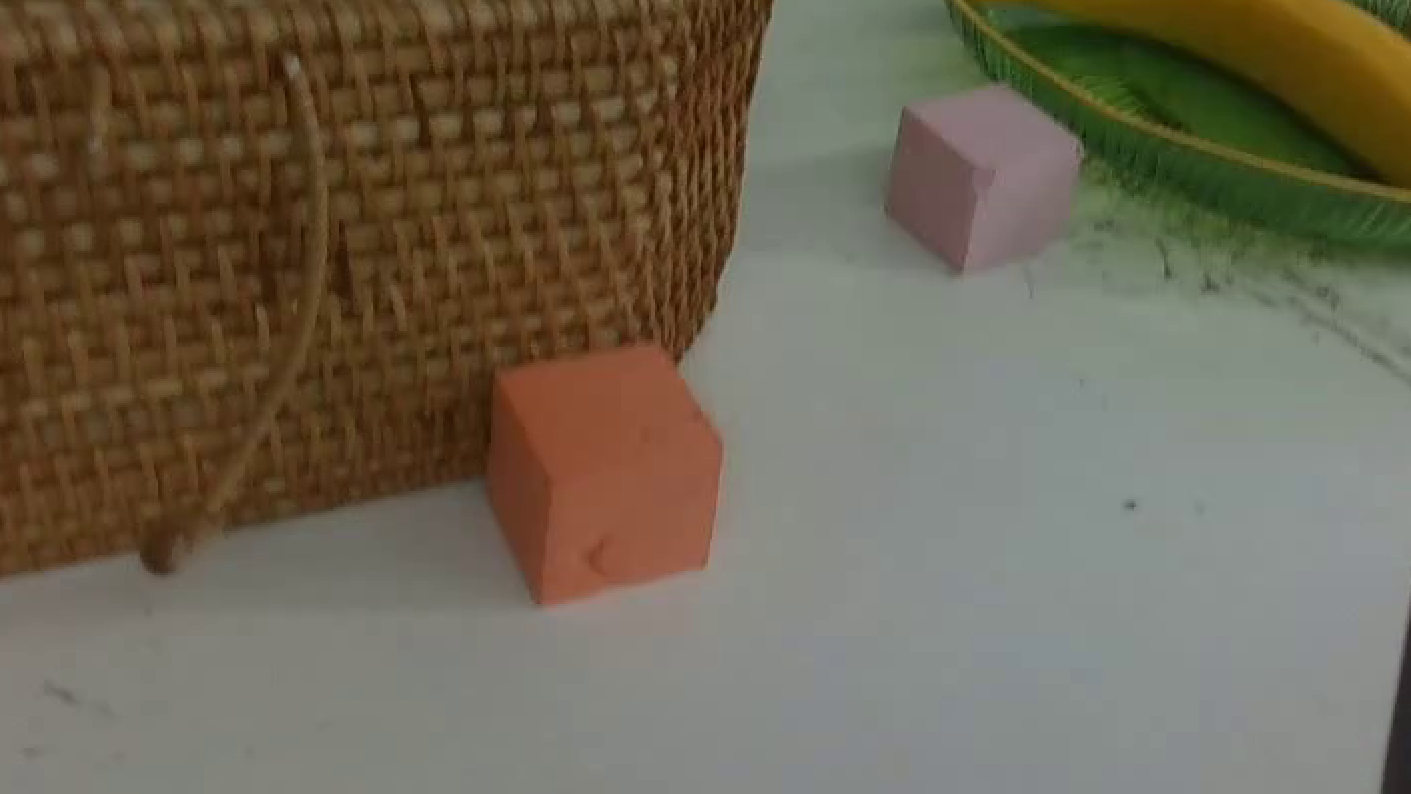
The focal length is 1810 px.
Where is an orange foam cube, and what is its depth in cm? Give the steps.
Position in the image: (604, 466)
Opposite edges: (490, 496), (720, 442)
Size in pixels = √((720 - 490)² + (496 - 442)²) = 236 px
True size ≈ 4.8 cm
Distance from the camera = focal length × true size / size in pixels = 1810 × 4.8 / 236 = 36.8 cm
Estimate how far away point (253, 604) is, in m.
0.343
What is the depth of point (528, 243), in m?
0.338
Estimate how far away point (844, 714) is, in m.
0.338
